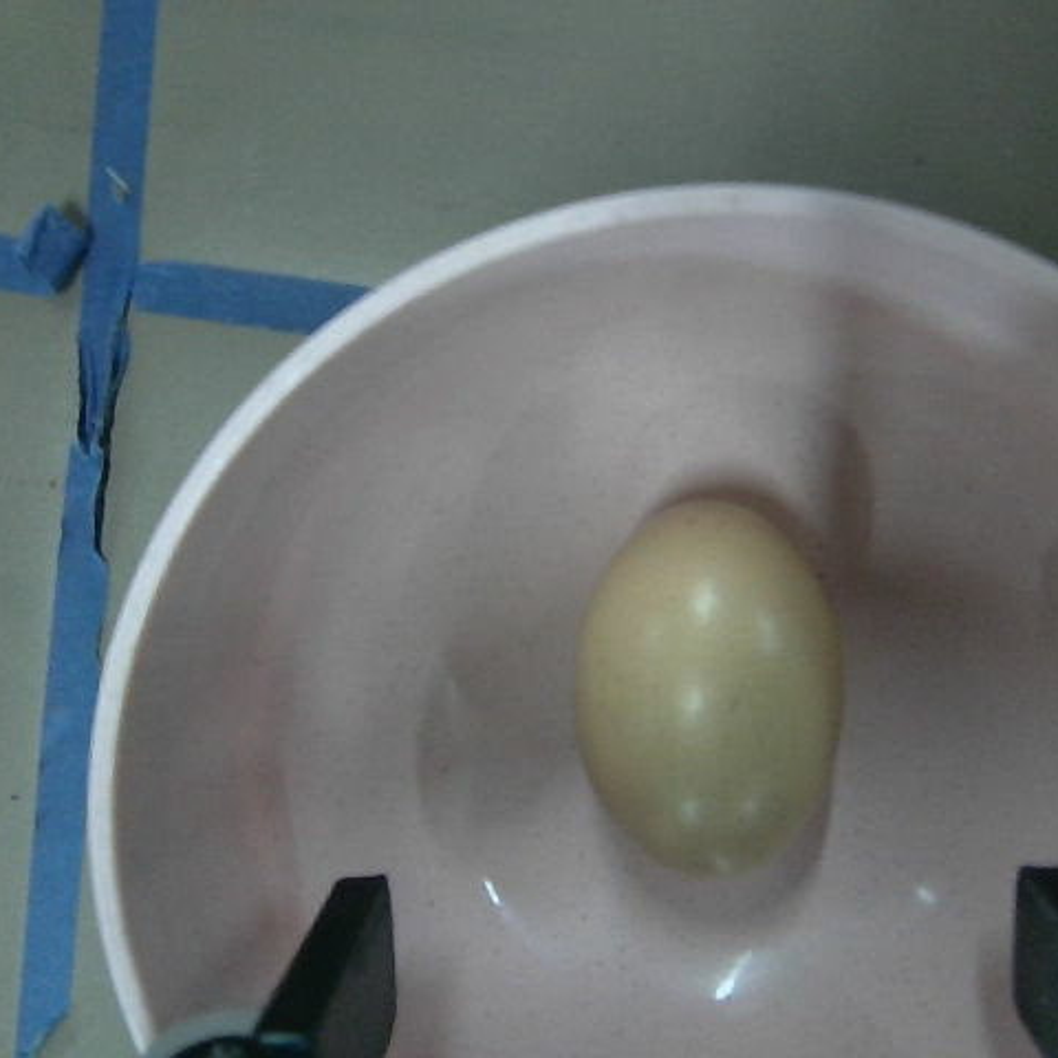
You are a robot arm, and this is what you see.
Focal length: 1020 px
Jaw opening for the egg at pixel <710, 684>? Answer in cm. 4.1cm
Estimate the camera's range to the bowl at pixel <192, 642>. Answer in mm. 128mm
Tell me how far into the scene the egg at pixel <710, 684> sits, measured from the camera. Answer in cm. 15.1cm
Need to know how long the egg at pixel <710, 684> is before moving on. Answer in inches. 2.3in
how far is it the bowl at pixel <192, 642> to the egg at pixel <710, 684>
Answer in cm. 7.2cm
